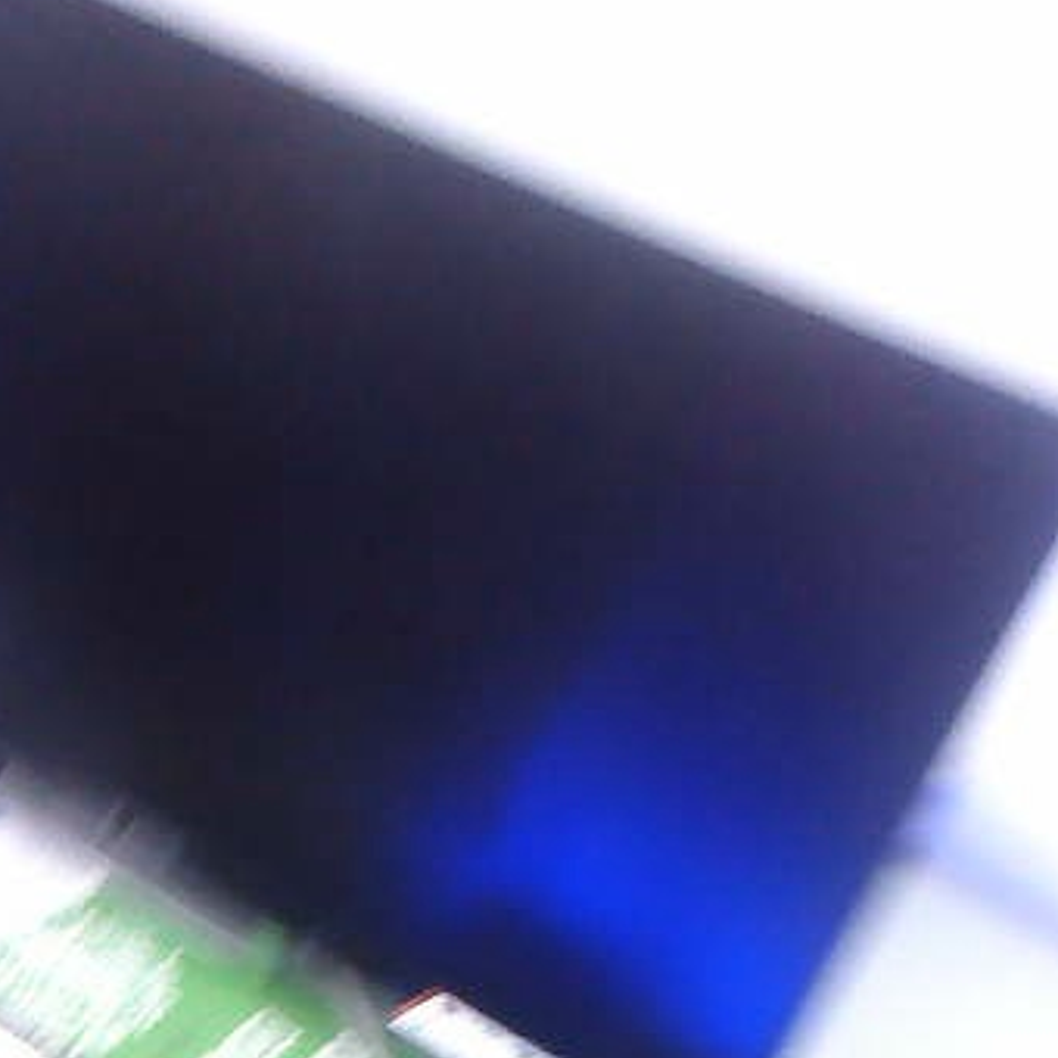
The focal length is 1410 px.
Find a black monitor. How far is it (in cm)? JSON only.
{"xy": [393, 608], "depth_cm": 52.2}
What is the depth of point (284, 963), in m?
0.69
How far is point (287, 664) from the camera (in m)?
0.55
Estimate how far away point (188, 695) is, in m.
0.57
